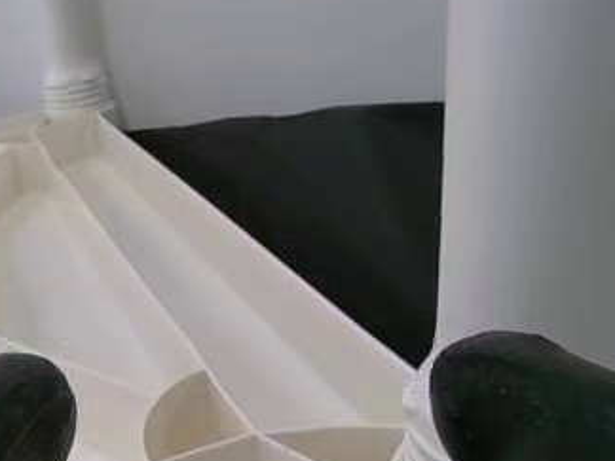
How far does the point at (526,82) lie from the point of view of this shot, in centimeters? ~14.8 cm.
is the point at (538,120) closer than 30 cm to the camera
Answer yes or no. Yes.
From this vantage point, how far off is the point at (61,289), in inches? ~13.8 in.
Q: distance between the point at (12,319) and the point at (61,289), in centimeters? ~3.1 cm.
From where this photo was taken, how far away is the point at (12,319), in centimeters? ~32.7 cm.
